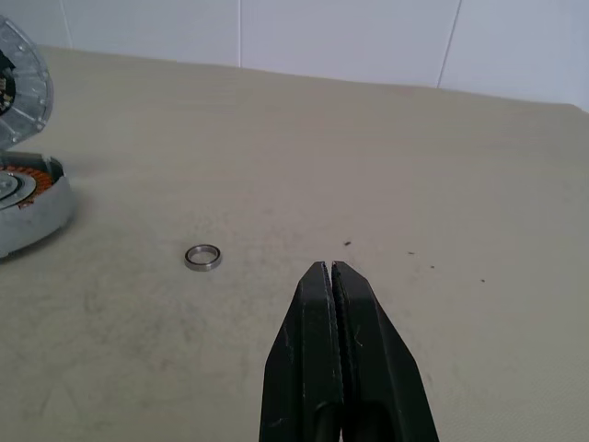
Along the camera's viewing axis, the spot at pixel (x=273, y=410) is 6 cm out.
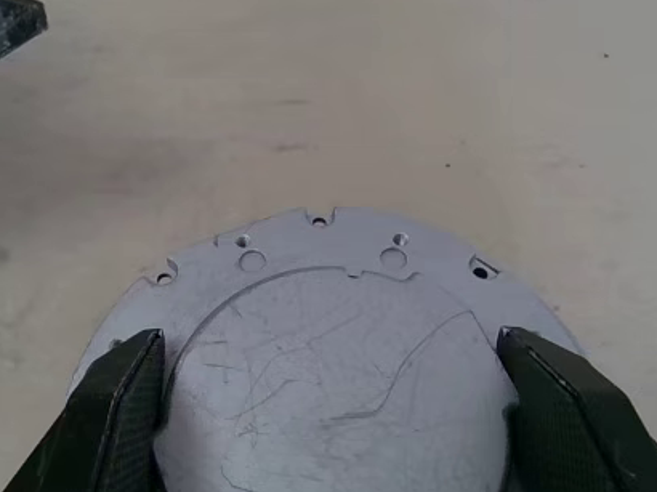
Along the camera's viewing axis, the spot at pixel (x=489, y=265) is 12 cm out.
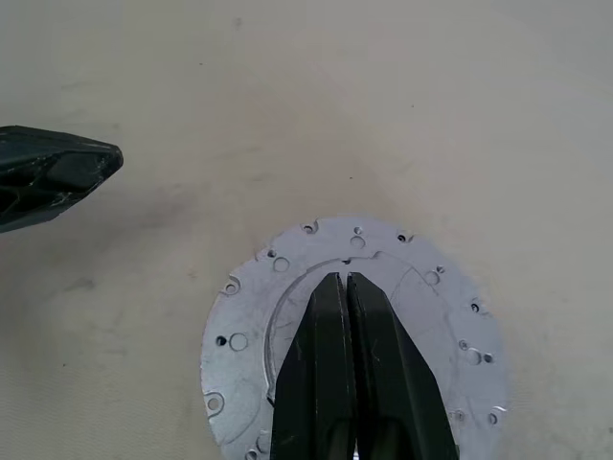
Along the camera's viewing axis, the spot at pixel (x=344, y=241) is 12 cm out.
